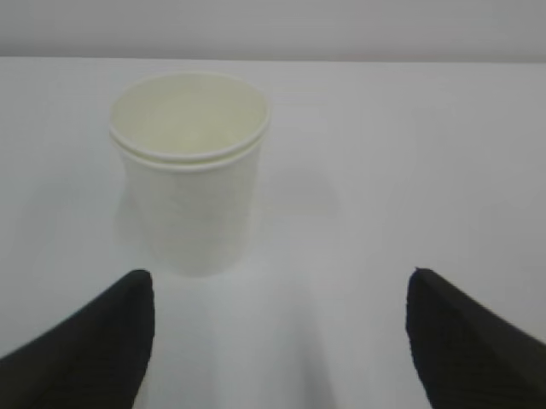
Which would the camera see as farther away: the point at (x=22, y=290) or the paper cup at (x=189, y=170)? point at (x=22, y=290)
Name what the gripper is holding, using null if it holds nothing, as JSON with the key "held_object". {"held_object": null}
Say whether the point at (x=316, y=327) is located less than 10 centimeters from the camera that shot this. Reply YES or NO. NO
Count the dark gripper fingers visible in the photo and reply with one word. Two
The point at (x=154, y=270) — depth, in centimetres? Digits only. 22.4
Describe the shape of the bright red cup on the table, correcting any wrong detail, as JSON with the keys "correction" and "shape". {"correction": "The cup is whitish, not bright red", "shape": "round, with a wide rim and a body that narrows toward the bottom"}
